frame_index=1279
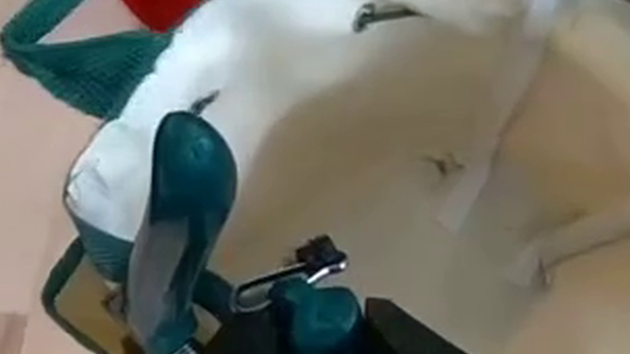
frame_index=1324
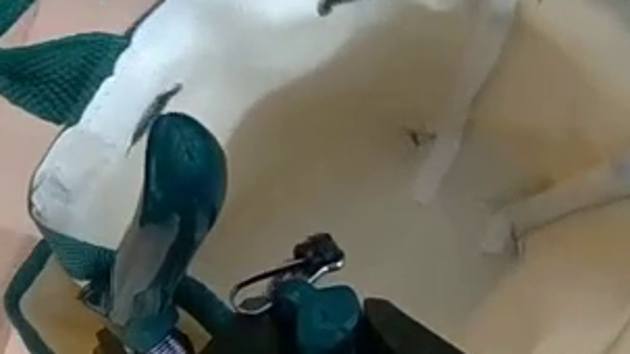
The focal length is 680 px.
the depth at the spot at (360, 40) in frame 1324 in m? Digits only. 0.230
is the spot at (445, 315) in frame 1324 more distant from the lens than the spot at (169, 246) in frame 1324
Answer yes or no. yes
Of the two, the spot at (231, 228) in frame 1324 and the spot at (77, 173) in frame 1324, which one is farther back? spot at (231, 228) in frame 1324
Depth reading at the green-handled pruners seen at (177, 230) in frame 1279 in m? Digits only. 0.112
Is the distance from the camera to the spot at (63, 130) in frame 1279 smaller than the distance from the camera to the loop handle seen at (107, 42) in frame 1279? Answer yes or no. no
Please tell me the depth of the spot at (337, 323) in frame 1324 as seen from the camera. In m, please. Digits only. 0.097
